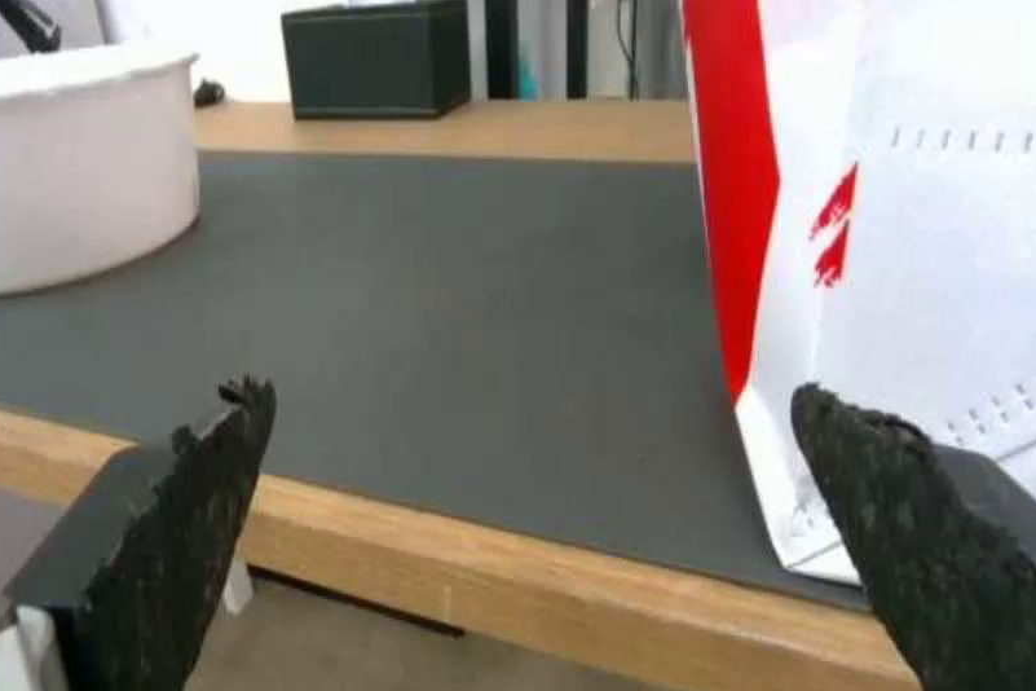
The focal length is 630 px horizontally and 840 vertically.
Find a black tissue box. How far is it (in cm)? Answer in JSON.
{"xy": [377, 61], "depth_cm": 72.6}
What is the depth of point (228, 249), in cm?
44.5
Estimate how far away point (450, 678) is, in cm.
122.5
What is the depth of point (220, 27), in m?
0.921
